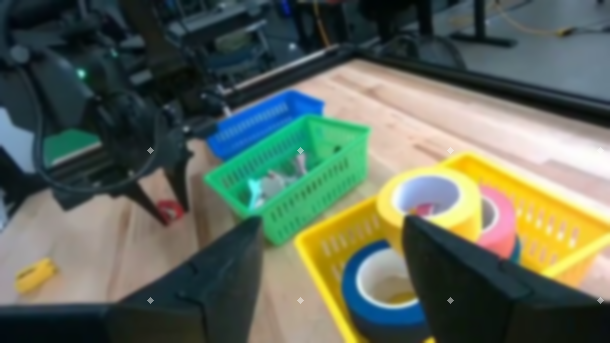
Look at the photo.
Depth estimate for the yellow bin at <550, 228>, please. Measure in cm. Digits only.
20.6
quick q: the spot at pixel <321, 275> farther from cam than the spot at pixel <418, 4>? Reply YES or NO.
NO.
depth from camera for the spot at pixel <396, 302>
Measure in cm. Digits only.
21.9
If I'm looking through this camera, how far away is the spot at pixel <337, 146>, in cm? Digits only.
39.3
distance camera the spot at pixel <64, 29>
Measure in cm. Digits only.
29.7
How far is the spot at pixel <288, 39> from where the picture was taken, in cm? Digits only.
363.9
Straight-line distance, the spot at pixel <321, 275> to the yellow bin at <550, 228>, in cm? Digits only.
15.2
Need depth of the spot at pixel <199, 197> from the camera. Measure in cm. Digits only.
44.7
